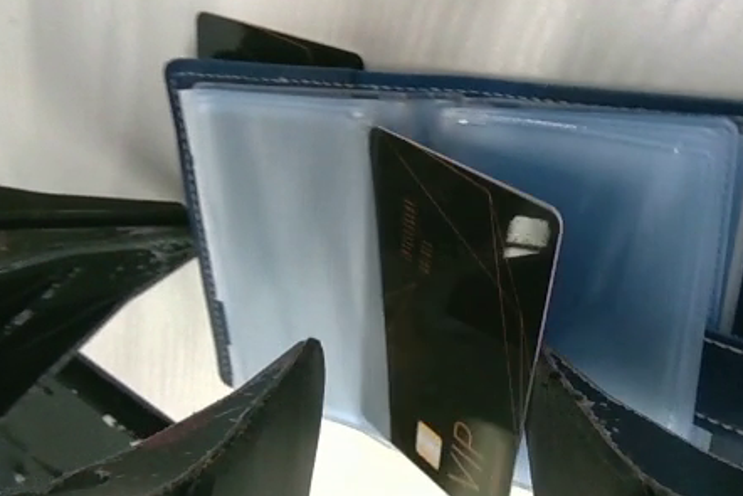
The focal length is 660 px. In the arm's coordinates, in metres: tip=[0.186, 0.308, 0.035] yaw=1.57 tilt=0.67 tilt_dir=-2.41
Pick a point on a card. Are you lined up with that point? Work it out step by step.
Card: pixel (466, 244)
Going straight down, the gripper lands at: (426, 351)
Gap right in the picture ≈ 0.011 m
Gap up in the picture ≈ 0.029 m
Picture right, in the arm's axes = (cos(yaw), sin(yaw)) = (cos(1.57), sin(1.57)) = (0.001, 1.000)
Picture up, in the arm's axes = (-sin(yaw), cos(yaw)) = (-1.000, 0.001)
Move = gap right * picture right + gap up * picture up = 0.011 * (0.001, 1.000) + 0.029 * (-1.000, 0.001) = (-0.029, 0.011) m
New position = tip + move = (0.186, 0.308) + (-0.029, 0.011) = (0.157, 0.319) m
Distance to move = sqrt((-0.029)^2 + 0.011^2) = 0.031 m
Lined up (within 0.02 m)? 0.031 >= 0.02, so no
